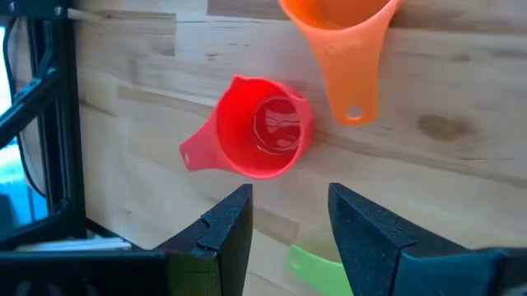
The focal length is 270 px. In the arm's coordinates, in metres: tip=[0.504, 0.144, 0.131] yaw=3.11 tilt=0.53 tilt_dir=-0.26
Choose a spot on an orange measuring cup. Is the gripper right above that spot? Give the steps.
Orange measuring cup: pixel (342, 37)
Where the gripper would land: (361, 137)
Gap right in the image ≈ -0.006 m
Gap up in the image ≈ 0.071 m
Image right, in the arm's axes = (cos(yaw), sin(yaw)) = (cos(3.11), sin(3.11)) = (-1.000, 0.032)
Image up, in the arm's axes = (-sin(yaw), cos(yaw)) = (-0.032, -1.000)
Move = gap right × image right + gap up × image up = -0.006 × (-1.000, 0.032) + 0.071 × (-0.032, -1.000) = (0.004, -0.071) m
New position = tip + move = (0.504, 0.144) + (0.004, -0.071) = (0.508, 0.073) m
Length of the move = √(0.004² + (-0.071)²) = 0.071 m
Lined up (within 0.02 m)? 0.071 ≥ 0.02, so no
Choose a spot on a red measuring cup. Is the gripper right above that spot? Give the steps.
Red measuring cup: pixel (263, 127)
Where the gripper would land: (361, 137)
Gap right in the image ≈ -0.089 m
Gap up in the image ≈ 0.002 m
Image right, in the arm's axes = (cos(yaw), sin(yaw)) = (cos(3.11), sin(3.11)) = (-1.000, 0.032)
Image up, in the arm's axes = (-sin(yaw), cos(yaw)) = (-0.032, -1.000)
Move = gap right × image right + gap up × image up = -0.089 × (-1.000, 0.032) + 0.002 × (-0.032, -1.000) = (0.089, -0.005) m
New position = tip + move = (0.504, 0.144) + (0.089, -0.005) = (0.593, 0.139) m
Length of the move = √(0.089² + (-0.005)²) = 0.089 m
Lined up (within 0.02 m)? 0.089 ≥ 0.02, so no
